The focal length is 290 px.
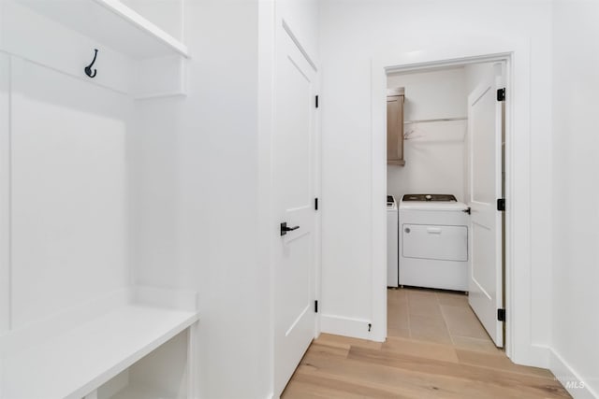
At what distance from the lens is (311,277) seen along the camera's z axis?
2016 millimetres

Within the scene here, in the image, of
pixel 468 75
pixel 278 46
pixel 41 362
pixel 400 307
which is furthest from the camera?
pixel 468 75

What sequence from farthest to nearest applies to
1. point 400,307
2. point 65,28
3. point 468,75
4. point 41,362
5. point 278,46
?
point 468,75 > point 400,307 > point 278,46 > point 65,28 > point 41,362

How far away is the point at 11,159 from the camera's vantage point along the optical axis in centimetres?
95

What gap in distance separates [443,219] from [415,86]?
181 centimetres

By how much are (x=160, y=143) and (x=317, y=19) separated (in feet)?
5.08

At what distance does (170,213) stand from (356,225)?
1.28 metres

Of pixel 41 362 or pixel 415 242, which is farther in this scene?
pixel 415 242

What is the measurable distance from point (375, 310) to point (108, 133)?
1.93 m

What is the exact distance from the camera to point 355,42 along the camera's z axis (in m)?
2.10

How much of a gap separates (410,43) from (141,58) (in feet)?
5.52

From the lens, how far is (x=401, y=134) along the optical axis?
343 cm

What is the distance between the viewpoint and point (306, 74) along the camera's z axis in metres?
1.87

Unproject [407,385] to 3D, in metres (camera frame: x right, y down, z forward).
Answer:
(0.59, 1.02, 1.58)

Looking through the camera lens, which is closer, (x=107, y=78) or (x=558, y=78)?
(x=107, y=78)

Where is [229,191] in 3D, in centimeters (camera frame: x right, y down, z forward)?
(-30, -4, 124)

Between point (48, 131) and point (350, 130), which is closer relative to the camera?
point (48, 131)

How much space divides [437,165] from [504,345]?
2.26 m

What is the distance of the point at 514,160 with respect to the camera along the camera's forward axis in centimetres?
179

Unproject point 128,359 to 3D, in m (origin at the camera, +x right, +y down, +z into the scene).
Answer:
(-0.56, 0.52, 0.95)

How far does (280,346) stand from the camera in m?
1.46

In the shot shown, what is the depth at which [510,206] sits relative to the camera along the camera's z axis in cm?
181

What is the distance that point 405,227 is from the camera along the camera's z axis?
10.3 feet
